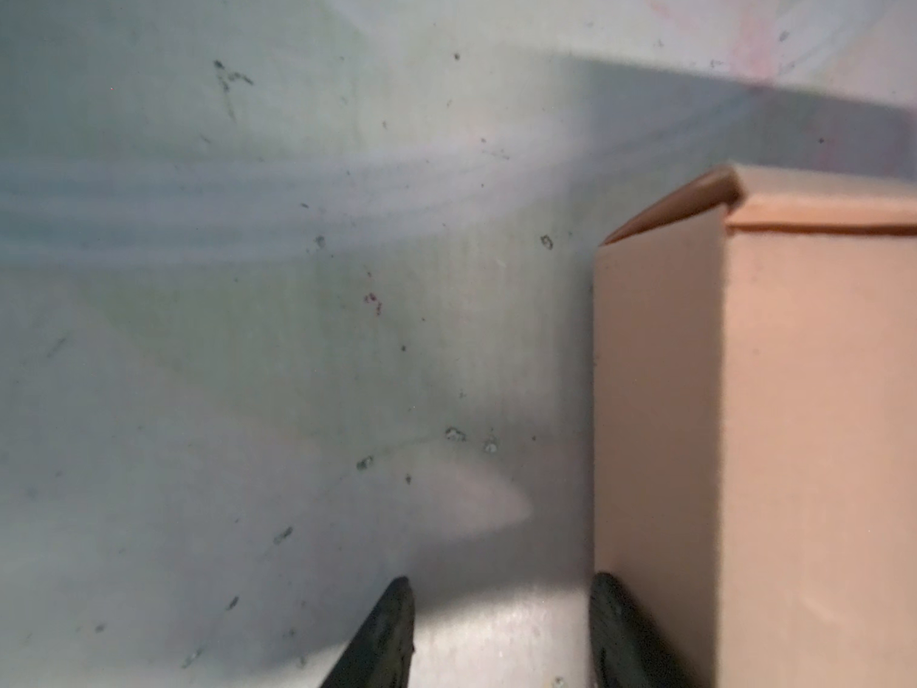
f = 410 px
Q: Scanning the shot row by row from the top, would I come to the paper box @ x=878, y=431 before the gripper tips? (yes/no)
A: yes
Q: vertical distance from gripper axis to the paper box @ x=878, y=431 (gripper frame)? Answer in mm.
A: up: 46 mm
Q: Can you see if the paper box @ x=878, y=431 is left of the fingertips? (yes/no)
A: no
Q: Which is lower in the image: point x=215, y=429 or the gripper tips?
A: the gripper tips
